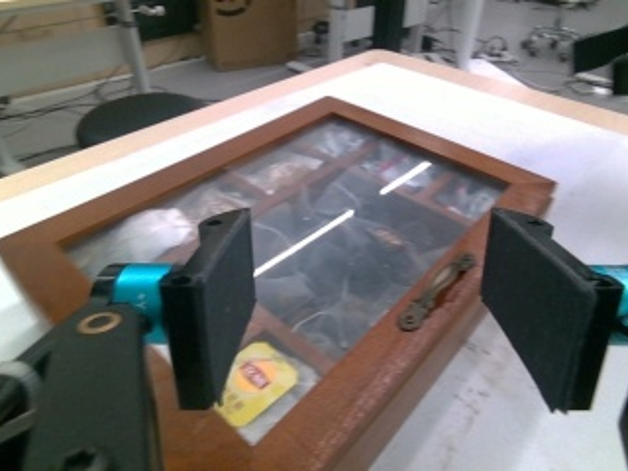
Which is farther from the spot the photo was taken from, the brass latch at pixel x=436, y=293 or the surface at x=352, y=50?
The surface at x=352, y=50.
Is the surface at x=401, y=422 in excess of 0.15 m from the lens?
Yes.
